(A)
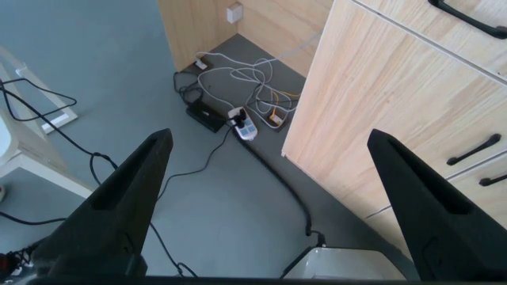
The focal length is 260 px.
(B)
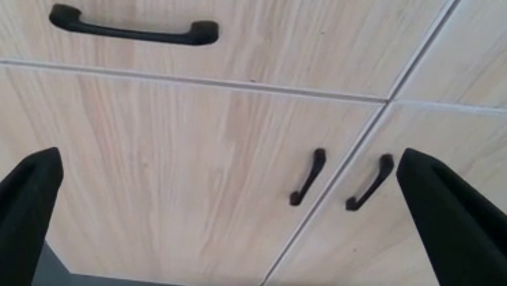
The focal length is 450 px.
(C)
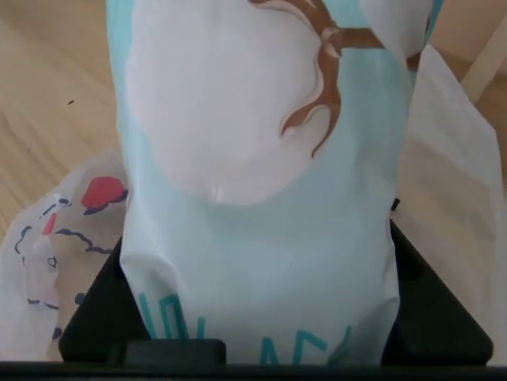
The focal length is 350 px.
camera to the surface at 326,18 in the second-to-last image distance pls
34.3 cm
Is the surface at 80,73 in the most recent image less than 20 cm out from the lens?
No
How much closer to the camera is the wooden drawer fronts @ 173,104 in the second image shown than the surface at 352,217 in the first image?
66.0 cm
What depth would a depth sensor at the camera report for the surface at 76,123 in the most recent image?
33.1 cm
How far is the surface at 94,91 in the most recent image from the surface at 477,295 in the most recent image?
38.8 cm
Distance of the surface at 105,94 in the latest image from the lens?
36.3 cm
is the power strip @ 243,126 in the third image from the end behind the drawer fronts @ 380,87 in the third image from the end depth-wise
Yes
